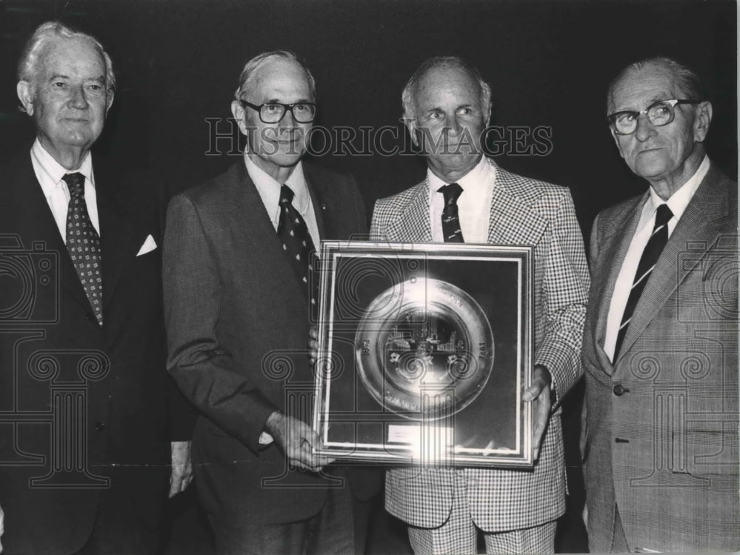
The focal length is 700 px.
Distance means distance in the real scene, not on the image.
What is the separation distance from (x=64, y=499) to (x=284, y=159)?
1.31 m

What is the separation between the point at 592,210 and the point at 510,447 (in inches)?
37.0

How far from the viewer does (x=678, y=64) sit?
7.52 feet

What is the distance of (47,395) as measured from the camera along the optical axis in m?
2.27

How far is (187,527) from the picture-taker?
7.74 ft

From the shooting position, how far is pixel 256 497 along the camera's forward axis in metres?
2.16

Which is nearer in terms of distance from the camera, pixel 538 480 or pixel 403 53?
pixel 538 480

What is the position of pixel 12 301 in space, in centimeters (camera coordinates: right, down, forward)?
(-117, 8, 229)

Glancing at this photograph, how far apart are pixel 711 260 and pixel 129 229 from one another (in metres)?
1.78

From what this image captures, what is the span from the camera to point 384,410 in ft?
6.61

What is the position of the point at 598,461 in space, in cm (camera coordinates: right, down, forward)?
(69, 55, 211)

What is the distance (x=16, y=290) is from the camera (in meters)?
2.29

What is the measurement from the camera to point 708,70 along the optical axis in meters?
2.35

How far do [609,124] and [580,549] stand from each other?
1454 millimetres

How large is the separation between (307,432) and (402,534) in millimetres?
648

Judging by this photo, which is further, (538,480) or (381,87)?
(381,87)

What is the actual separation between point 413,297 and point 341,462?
1.74ft

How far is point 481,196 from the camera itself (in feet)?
6.91

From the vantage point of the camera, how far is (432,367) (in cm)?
204

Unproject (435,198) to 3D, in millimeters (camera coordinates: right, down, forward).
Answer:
(199, -242, 2143)
